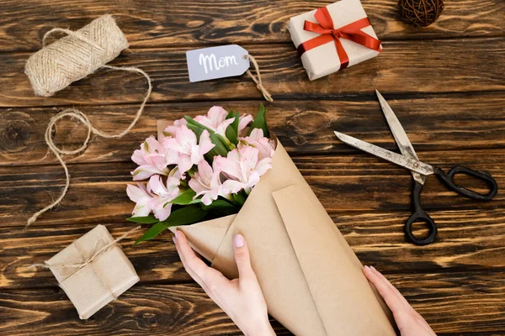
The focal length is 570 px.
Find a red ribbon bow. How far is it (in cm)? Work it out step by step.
Location: (337, 34)
Opposite edges: (303, 28), (380, 41)
Apparent span = √((380 - 303)² + (41 - 28)²) = 78 px
True span ≈ 11.0 cm
Depth = focal length · true span / apparent span = 570 · 11.0 / 78 = 80.4 cm
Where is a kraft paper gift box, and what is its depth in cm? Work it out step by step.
Location: (93, 272)
Opposite edges: (79, 317), (106, 228)
Apparent span = √((106 - 79)² + (317 - 228)²) = 93 px
True span ≈ 12.3 cm
Depth = focal length · true span / apparent span = 570 · 12.3 / 93 = 75.4 cm
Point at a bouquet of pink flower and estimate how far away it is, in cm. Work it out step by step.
Location: (199, 168)
Opposite edges: (128, 218), (266, 128)
Apparent span = √((266 - 128)² + (218 - 128)²) = 165 px
True span ≈ 18.6 cm
Depth = focal length · true span / apparent span = 570 · 18.6 / 165 = 64.3 cm
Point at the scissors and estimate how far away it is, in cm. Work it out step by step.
Location: (419, 172)
Opposite edges: (335, 132), (490, 199)
Apparent span = √((490 - 335)² + (199 - 132)²) = 169 px
True span ≈ 23.3 cm
Depth = focal length · true span / apparent span = 570 · 23.3 / 169 = 78.6 cm
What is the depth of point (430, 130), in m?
0.819
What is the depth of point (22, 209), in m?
0.795
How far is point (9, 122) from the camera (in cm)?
81.9
